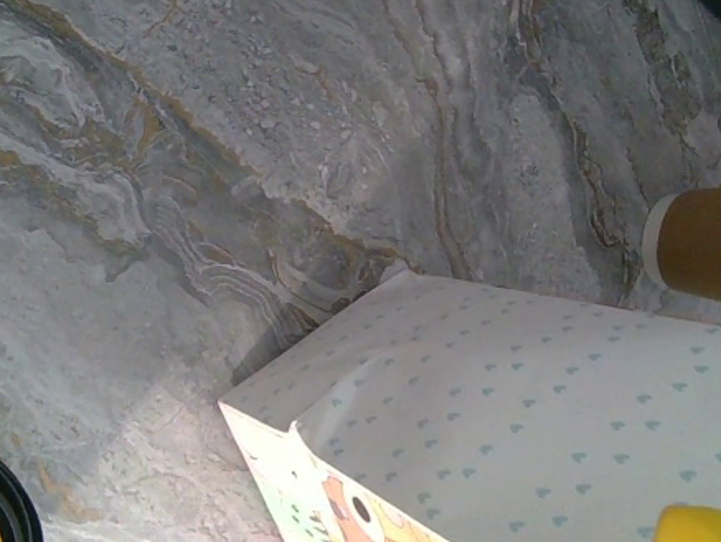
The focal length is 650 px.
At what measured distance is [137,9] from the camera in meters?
0.222

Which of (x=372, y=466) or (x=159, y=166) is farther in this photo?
(x=159, y=166)

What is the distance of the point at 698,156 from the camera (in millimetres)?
470

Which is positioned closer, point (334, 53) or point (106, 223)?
point (106, 223)

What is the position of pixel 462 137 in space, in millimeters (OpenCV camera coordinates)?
(49, -65, 325)

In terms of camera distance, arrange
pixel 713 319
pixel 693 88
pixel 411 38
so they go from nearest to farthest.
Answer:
pixel 411 38 → pixel 693 88 → pixel 713 319

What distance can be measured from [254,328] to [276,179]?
61 millimetres

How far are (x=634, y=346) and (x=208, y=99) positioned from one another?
0.168 m

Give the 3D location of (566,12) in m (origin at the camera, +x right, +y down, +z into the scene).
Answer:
(0.111, -0.139, 0.364)

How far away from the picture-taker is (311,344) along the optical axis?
0.265m

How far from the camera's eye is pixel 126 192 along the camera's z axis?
0.740ft

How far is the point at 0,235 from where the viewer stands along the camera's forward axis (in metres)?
0.201

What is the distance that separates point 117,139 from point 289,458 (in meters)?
0.125

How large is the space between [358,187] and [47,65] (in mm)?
134

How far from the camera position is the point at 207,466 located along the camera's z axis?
0.840 ft

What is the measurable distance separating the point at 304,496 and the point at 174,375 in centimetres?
6.8

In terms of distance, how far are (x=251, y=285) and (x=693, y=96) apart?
35.3 centimetres

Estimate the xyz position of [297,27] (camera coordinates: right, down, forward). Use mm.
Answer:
(-25, -97, 262)

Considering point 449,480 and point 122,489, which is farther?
point 122,489

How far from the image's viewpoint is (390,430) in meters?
0.193

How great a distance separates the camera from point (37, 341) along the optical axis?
0.692ft

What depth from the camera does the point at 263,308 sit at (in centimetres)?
26.5

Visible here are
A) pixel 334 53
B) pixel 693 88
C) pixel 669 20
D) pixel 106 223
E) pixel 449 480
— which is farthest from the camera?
pixel 693 88
